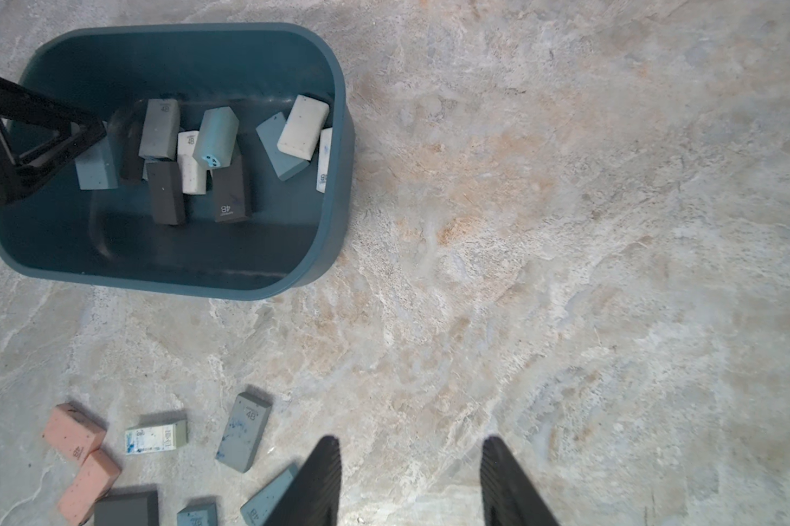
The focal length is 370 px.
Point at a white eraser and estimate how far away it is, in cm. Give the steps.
Pixel: (297, 142)
Opposite edges: (293, 155), (313, 99)
Size in the image = sqrt((313 - 293)^2 + (155 - 99)^2) = 59 px
Physical size ≈ 4.5 cm
Distance = focal length * physical size / size in the image = 370 * 4.5 / 59 = 28.2 cm
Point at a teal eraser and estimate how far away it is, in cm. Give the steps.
Pixel: (214, 147)
Opposite edges: (209, 168), (223, 107)
Size in the image = sqrt((223 - 209)^2 + (168 - 107)^2) = 63 px
Physical size ≈ 4.6 cm
Distance = focal length * physical size / size in the image = 370 * 4.6 / 63 = 27.0 cm
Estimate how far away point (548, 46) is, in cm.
27.1
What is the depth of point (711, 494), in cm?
21.9
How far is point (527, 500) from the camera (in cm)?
7.0
